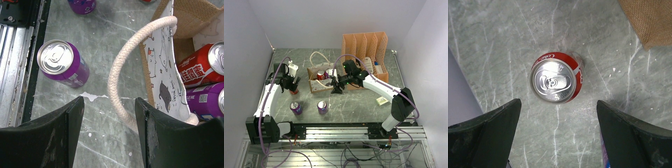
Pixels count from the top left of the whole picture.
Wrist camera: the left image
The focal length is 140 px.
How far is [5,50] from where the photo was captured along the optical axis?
12.66 inches

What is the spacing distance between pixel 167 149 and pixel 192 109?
0.726 feet

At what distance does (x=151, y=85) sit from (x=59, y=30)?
0.838ft

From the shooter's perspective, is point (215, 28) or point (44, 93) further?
point (44, 93)

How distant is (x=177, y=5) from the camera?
190 millimetres

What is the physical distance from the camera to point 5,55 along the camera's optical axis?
0.320 meters

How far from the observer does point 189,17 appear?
0.672ft

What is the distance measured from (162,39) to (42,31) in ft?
0.933

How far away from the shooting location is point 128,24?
33.5 centimetres

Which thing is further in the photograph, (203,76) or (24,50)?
(24,50)

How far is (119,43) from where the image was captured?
0.327 metres

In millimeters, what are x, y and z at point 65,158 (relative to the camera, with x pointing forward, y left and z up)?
(92, 33, -51)

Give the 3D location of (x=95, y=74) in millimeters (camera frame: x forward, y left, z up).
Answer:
(315, 45, 20)

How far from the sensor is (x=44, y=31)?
0.334 metres

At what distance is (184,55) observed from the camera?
31.8 cm

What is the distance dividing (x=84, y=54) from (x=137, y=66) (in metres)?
0.128

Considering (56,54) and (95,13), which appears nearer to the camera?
(56,54)
